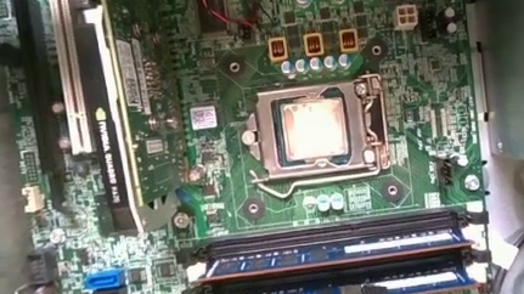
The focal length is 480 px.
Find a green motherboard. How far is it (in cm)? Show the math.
Pixel: (334, 68)
Endpoints: (15, 126), (472, 73)
Apparent size = √((472 − 15)² + (126 − 73)²) = 460 px
Physical size ≈ 24.3 cm
Distance = focal length × physical size / apparent size = 480 × 24.3 / 460 = 25.4 cm
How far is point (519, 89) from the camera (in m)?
0.223
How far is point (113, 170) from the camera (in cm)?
18.5
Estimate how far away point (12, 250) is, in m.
0.240
